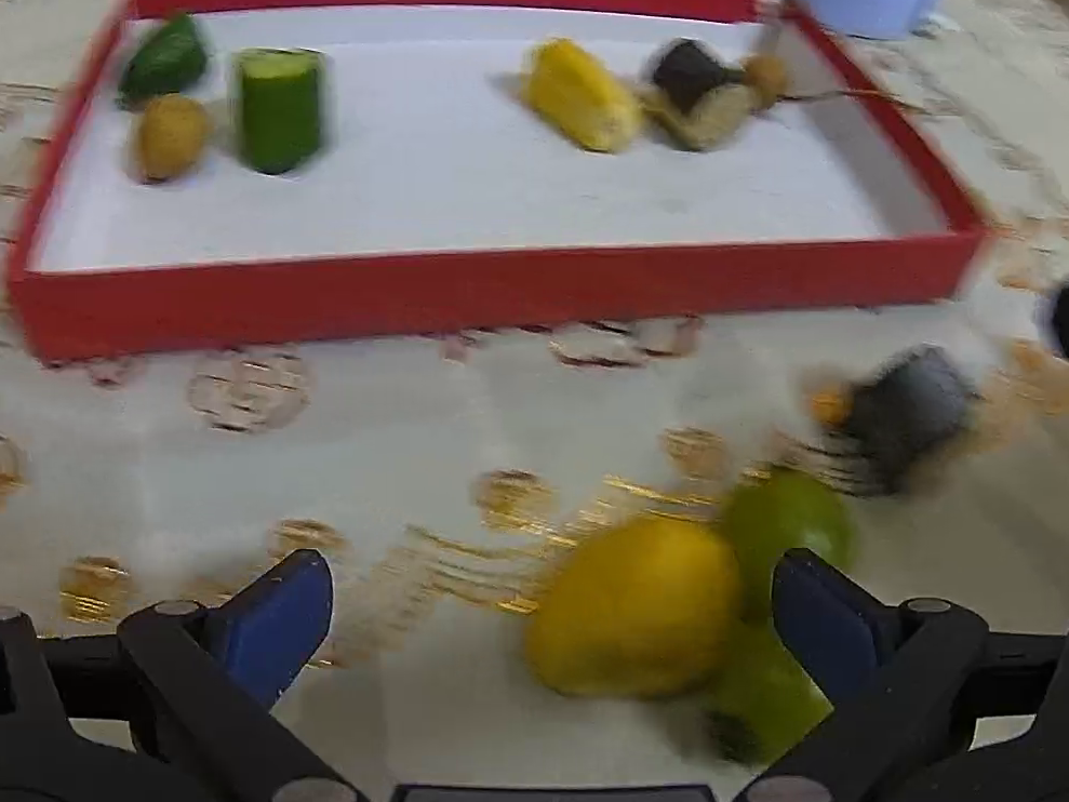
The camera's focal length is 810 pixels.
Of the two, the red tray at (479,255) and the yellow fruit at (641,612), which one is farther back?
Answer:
the red tray
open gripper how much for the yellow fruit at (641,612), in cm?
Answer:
approximately 4.1 centimetres
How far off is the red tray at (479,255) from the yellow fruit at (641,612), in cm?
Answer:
approximately 10.2 centimetres
